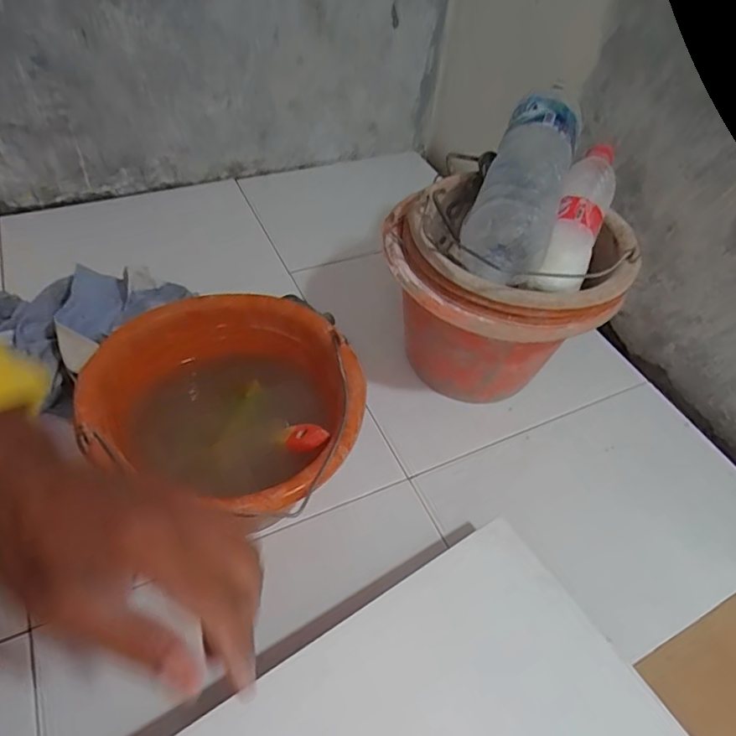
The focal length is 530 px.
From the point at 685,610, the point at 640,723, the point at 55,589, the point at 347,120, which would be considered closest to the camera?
the point at 55,589

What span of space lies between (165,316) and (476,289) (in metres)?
0.322

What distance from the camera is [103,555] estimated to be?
23.2 cm

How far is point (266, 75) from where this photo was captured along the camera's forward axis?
0.911m

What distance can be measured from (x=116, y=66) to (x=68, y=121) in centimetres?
14.4

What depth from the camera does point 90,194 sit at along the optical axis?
3.064 ft

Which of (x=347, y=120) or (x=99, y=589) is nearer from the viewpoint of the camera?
(x=99, y=589)

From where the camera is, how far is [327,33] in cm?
91.7

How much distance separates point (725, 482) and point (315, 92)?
908 millimetres

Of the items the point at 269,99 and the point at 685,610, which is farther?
the point at 269,99

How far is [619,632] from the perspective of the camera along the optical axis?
543mm

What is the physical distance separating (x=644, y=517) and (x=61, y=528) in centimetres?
62.2

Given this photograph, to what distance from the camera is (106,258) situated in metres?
1.011

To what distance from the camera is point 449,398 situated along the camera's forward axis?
69.6cm

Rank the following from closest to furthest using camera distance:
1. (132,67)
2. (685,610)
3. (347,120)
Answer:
1. (685,610)
2. (132,67)
3. (347,120)

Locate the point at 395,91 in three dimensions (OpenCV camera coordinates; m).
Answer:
(0.054, -0.544, 1.043)

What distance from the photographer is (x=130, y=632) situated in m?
0.235

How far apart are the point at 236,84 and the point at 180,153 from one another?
15.8cm

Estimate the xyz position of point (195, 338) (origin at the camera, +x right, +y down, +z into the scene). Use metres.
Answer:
(-0.185, -0.032, 0.569)

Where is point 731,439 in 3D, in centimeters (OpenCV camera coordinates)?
(49.3, 9.7, 71.8)

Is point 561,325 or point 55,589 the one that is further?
point 561,325

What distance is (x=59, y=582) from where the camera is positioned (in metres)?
0.230

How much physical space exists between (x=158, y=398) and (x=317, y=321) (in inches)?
7.27
